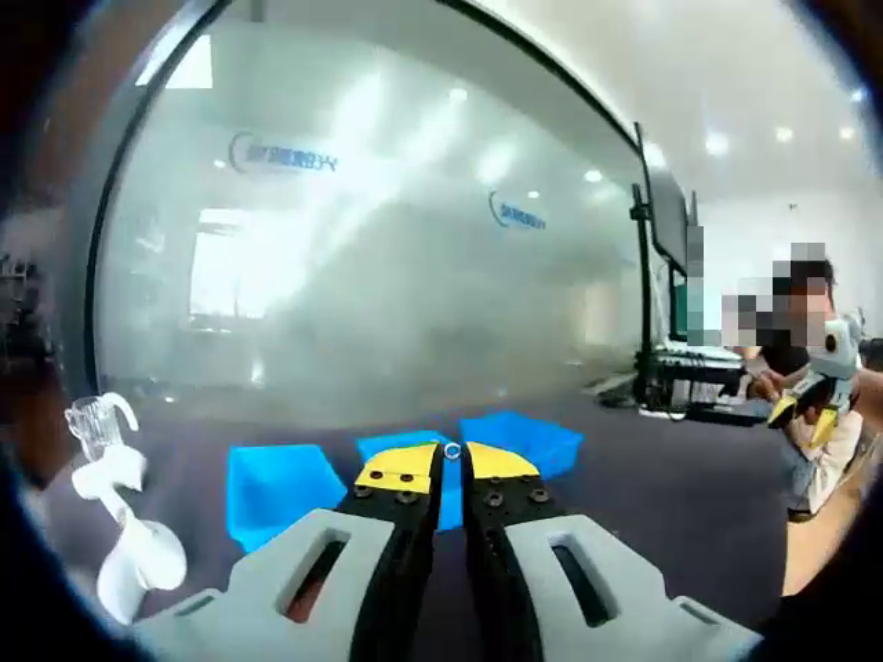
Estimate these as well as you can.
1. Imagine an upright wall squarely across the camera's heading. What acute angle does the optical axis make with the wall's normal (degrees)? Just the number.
2
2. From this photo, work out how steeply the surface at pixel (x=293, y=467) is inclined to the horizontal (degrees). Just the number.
67
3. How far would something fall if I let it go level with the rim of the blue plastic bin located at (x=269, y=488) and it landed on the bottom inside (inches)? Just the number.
1.9
